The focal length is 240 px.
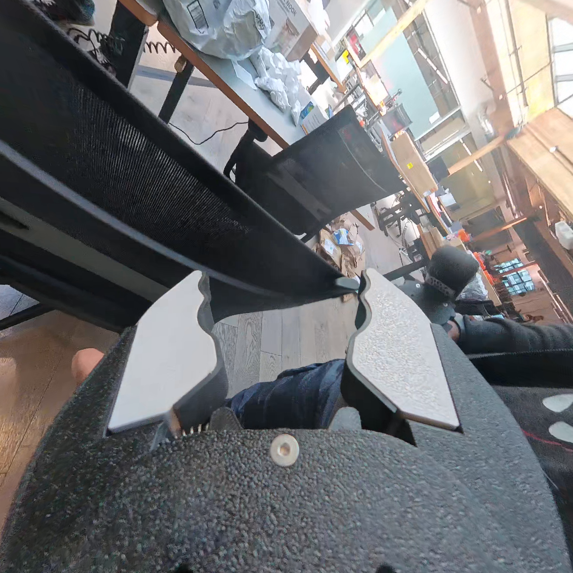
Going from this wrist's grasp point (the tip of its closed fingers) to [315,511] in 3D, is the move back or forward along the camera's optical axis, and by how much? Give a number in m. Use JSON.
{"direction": "back", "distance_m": 0.102}

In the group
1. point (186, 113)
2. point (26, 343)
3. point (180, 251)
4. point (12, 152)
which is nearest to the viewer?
point (12, 152)

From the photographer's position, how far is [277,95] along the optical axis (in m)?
1.025

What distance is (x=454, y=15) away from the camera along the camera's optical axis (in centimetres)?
483.0

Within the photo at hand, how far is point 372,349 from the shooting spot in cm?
7.7

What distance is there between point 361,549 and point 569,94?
28.050 feet

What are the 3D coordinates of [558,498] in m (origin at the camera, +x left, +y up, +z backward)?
(-0.233, -0.182, -0.206)

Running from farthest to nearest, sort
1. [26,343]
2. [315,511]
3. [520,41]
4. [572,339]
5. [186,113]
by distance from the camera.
[520,41] > [186,113] > [26,343] > [572,339] > [315,511]

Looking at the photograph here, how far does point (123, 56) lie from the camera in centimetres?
98.9

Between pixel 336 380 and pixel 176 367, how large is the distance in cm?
39.2

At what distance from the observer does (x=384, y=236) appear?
4.210 m

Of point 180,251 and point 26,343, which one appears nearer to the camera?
point 180,251

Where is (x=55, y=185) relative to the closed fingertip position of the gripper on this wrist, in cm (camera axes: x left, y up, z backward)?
(17.0, 6.5, -3.4)

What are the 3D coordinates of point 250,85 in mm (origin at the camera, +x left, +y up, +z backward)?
(143, 804, -963)

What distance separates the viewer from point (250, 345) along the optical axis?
4.454 ft

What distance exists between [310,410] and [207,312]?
375 millimetres

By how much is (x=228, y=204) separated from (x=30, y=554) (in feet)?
0.679

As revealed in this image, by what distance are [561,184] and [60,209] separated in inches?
303.96

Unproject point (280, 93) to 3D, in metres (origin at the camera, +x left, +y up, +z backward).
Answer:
(0.027, 0.817, -1.018)

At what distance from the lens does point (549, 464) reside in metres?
0.225

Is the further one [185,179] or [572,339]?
[572,339]

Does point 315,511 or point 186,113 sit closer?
point 315,511

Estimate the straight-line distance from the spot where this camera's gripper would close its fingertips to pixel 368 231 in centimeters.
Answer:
383.9

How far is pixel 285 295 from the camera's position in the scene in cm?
27.5

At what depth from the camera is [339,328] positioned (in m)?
2.058

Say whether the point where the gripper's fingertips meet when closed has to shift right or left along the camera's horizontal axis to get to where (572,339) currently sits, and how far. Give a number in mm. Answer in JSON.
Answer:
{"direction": "right", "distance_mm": 390}

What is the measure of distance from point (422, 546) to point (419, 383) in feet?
0.117
